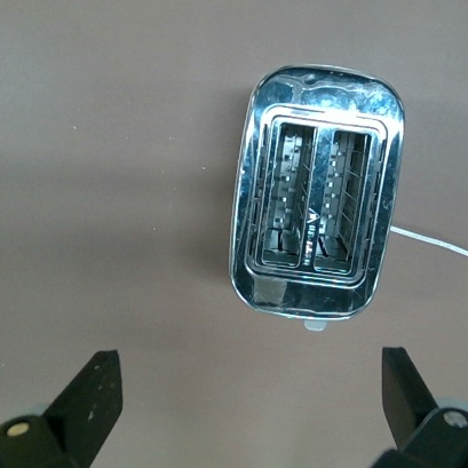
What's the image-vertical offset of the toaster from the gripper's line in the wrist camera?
Up: 0.017 m

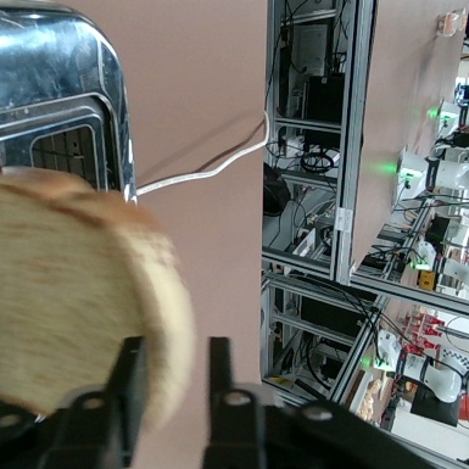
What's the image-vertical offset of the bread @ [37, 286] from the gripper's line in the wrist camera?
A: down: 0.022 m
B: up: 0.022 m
B

